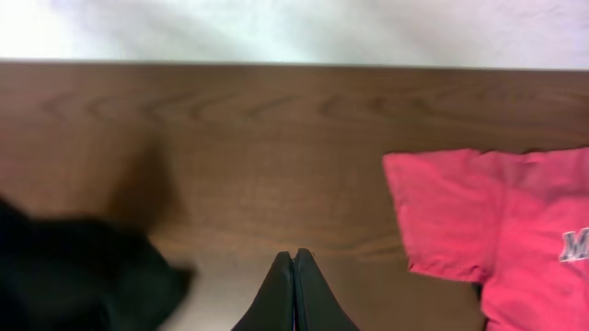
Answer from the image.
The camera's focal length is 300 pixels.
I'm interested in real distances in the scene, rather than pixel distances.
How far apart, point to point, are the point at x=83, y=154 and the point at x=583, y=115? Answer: 89.2cm
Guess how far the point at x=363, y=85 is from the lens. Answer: 55.3cm
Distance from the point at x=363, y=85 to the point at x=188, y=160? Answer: 34.8cm
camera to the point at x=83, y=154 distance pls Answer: 54.2cm
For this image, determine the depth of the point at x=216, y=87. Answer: 56.6cm
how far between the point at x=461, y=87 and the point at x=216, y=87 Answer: 45.3cm
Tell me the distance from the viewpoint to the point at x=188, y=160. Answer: 53.0cm
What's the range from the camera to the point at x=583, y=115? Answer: 51.4cm
